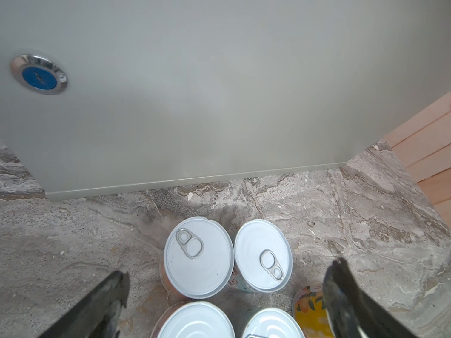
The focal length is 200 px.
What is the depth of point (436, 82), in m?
0.27
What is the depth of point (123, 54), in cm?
12.8
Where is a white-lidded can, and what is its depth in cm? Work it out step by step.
Pixel: (196, 268)
Edges: (164, 251), (233, 266)
Span in pixels = sqrt((233 - 164)^2 + (266 - 251)^2) = 71 px
Physical span: about 7.4 cm
Depth = focal length * physical span / span in pixels = 200 * 7.4 / 71 = 20.8 cm
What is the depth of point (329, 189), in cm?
41.6
